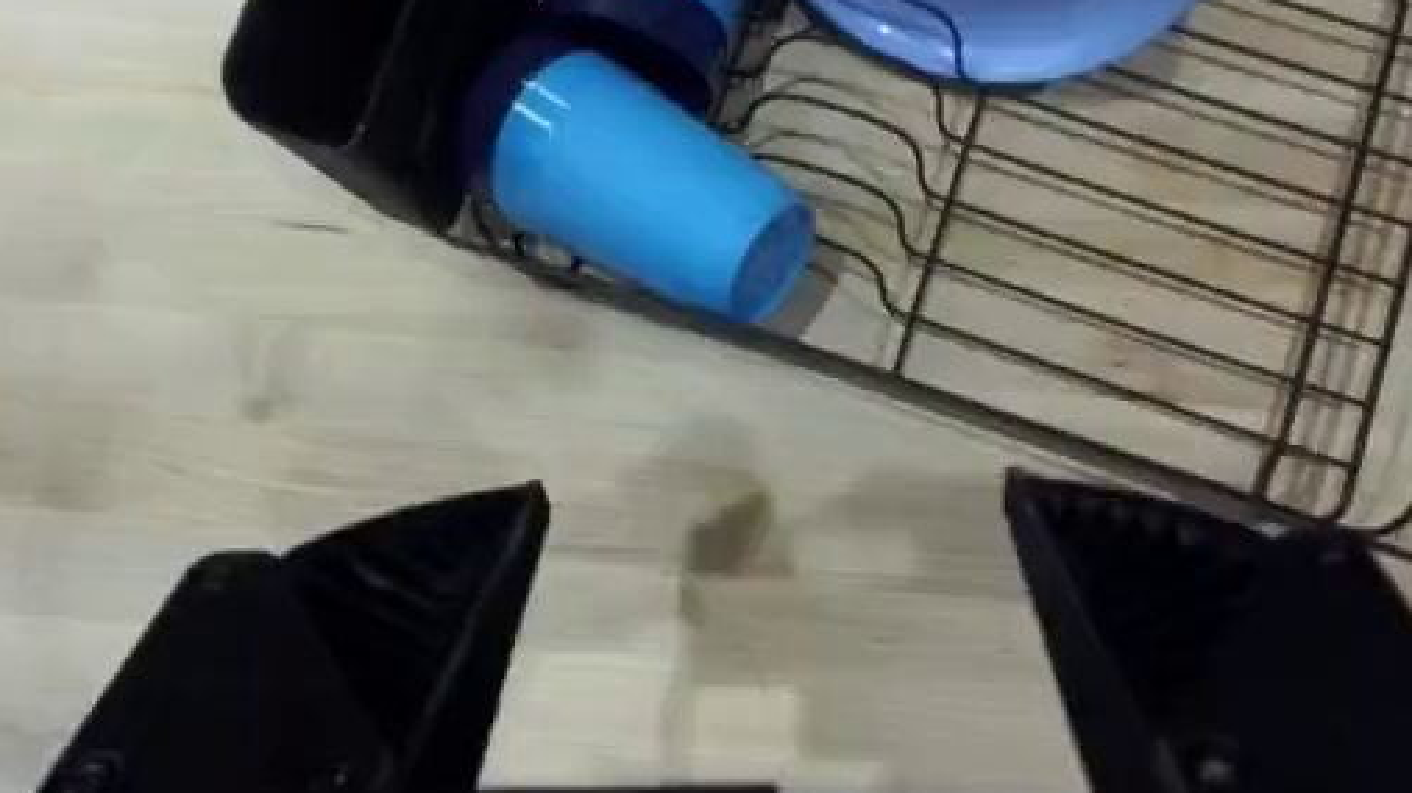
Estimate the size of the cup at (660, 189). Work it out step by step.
True size ≈ 13.2 cm
Opposite edges: (477, 101), (805, 260)
Size in pixels = √((805 - 477)² + (260 - 101)²) = 365 px
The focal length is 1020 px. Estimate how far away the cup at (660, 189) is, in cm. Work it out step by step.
Distance = focal length × true size / size in pixels = 1020 × 13.2 / 365 = 36.9 cm
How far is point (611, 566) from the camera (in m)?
0.440
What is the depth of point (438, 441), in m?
0.450
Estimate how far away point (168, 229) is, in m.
0.466
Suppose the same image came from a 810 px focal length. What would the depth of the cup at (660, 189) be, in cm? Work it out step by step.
Distance = focal length × true size / size in pixels = 810 × 13.2 / 365 = 29.3 cm
